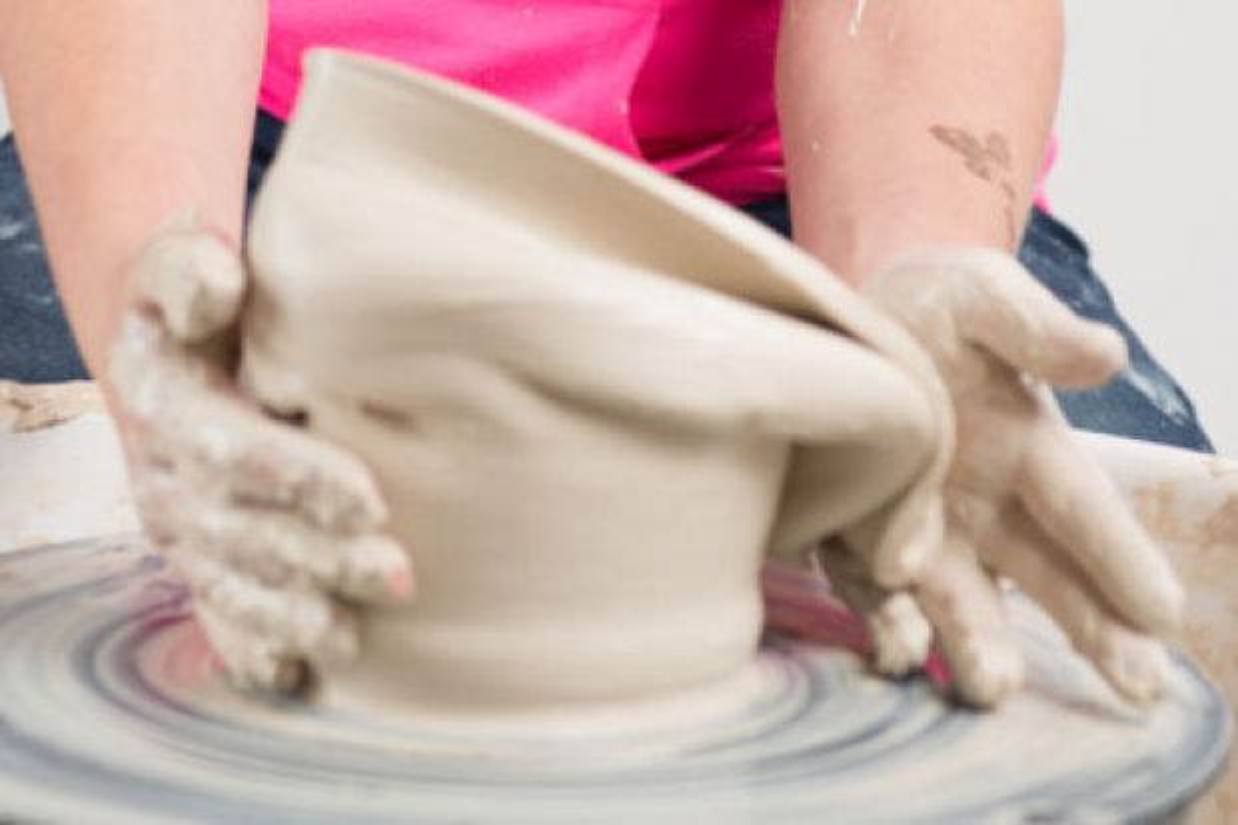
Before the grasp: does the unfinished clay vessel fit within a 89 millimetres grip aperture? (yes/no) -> No.
